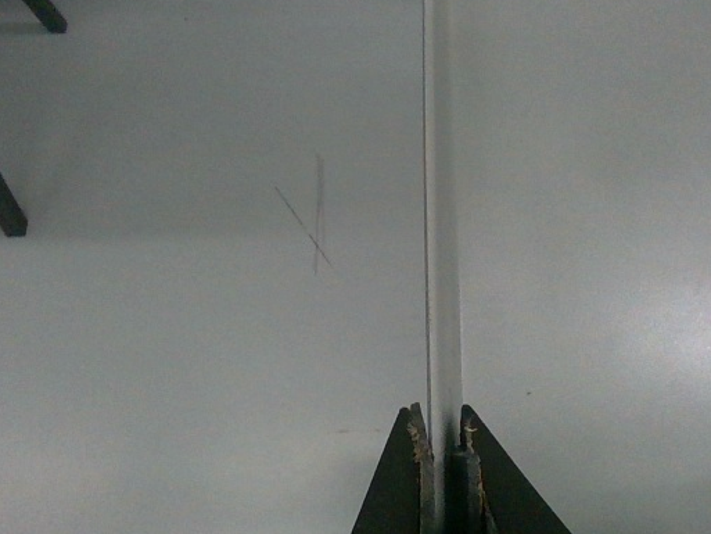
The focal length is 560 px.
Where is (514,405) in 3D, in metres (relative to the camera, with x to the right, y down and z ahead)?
(0.032, 0.028, 0.110)

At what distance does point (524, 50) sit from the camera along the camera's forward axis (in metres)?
0.140

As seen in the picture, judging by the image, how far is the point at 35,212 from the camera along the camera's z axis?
3.624ft

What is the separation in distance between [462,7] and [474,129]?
0.102ft

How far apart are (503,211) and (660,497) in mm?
67

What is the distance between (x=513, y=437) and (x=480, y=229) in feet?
0.157

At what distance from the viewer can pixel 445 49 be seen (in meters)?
0.137

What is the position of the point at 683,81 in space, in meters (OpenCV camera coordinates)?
(0.082, -0.047, 0.138)

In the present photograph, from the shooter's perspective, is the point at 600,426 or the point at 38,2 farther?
the point at 38,2

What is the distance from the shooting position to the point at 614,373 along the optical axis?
0.342 feet

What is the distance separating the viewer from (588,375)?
0.343ft

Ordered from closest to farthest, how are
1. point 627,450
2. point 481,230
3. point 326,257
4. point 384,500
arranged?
point 384,500
point 627,450
point 481,230
point 326,257

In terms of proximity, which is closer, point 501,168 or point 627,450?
point 627,450

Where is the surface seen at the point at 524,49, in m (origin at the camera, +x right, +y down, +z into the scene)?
(0.042, -0.054, 0.140)

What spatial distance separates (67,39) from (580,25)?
146.2cm

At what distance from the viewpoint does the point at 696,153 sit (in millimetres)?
126

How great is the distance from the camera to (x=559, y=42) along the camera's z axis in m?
0.143

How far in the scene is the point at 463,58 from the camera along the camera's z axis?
137mm

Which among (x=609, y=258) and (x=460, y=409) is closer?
(x=460, y=409)

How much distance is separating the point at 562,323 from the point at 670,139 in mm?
55

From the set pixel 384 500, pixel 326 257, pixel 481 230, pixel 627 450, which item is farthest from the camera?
pixel 326 257

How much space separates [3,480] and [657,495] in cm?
102.2

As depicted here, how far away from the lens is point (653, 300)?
109 mm
